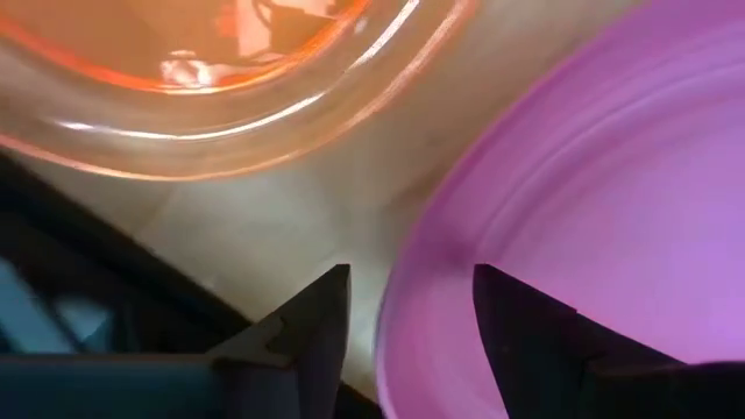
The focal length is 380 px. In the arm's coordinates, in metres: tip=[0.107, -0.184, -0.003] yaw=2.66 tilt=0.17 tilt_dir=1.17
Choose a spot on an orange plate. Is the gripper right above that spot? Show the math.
Orange plate: at (211, 70)
Where the gripper would land: (407, 255)
Gap right in the image ≈ -0.050 m
Gap up in the image ≈ 0.056 m
Image right, in the arm's axes = (cos(yaw), sin(yaw)) = (cos(2.66), sin(2.66)) = (-0.886, 0.463)
Image up, in the arm's axes = (-sin(yaw), cos(yaw)) = (-0.463, -0.886)
Move = gap right × image right + gap up × image up = -0.050 × (-0.886, 0.463) + 0.056 × (-0.463, -0.886) = (0.018, -0.073) m
Goal = tip + move = (0.107, -0.184) + (0.018, -0.073) = (0.125, -0.257) m
Distance to move = √(0.018² + (-0.073)²) = 0.075 m
Lined up (within 0.02 m)? 0.075 ≥ 0.02, so no
